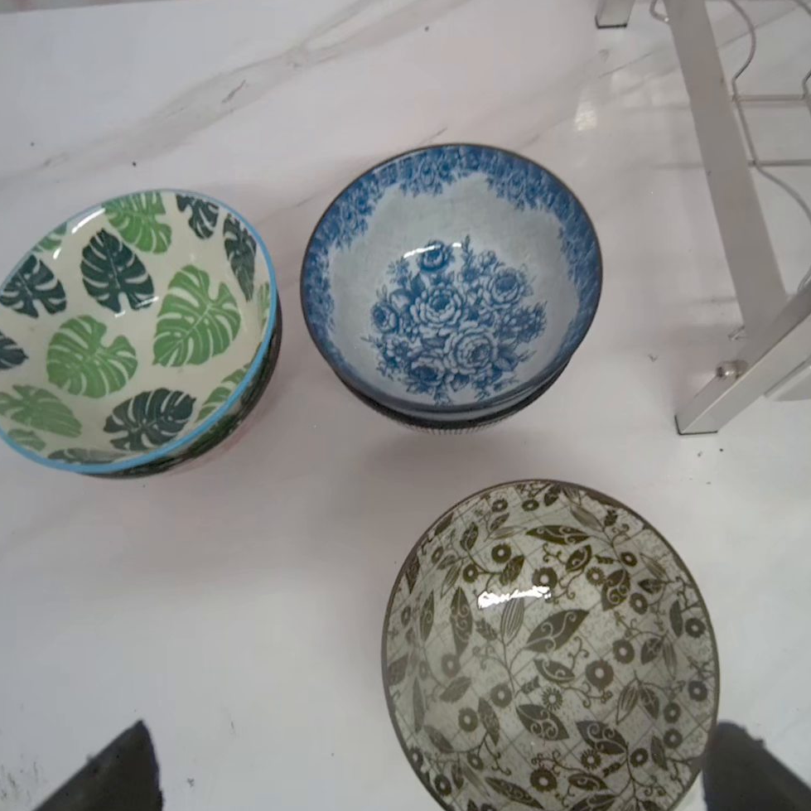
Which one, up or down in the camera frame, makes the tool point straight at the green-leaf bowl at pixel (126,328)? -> up
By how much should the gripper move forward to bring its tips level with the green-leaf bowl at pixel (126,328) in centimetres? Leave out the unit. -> 19.5
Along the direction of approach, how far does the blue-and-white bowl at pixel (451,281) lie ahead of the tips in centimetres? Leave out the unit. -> 20.7
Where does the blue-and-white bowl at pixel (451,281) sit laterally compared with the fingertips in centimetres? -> right by 0.9
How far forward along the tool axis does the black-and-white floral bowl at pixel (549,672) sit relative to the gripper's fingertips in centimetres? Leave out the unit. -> 10.2
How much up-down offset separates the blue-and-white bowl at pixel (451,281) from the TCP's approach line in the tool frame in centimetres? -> up by 3.2
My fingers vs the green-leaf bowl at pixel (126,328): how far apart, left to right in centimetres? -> left by 14.5
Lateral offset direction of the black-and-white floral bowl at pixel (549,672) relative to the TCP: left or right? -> right
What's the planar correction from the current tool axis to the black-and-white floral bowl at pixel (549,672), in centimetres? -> right by 4.7; down by 9.4
